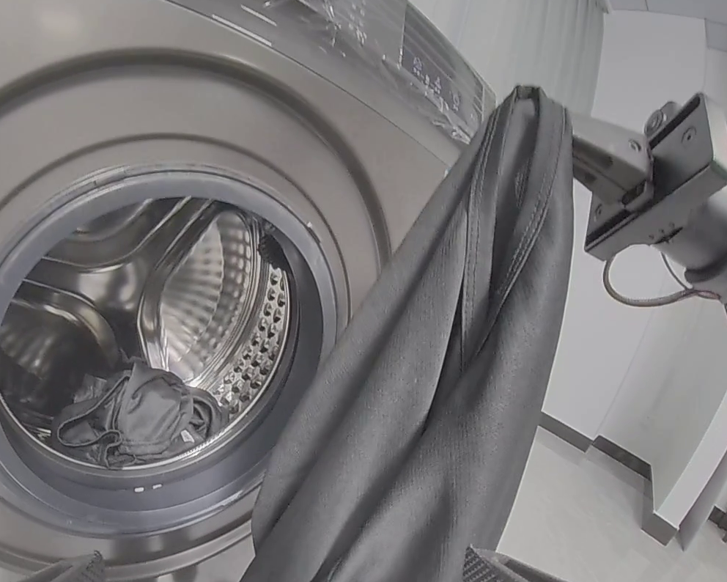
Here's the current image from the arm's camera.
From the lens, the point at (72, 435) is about 311 mm away.
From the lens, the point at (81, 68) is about 168 mm away.
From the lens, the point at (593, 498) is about 1480 mm away.
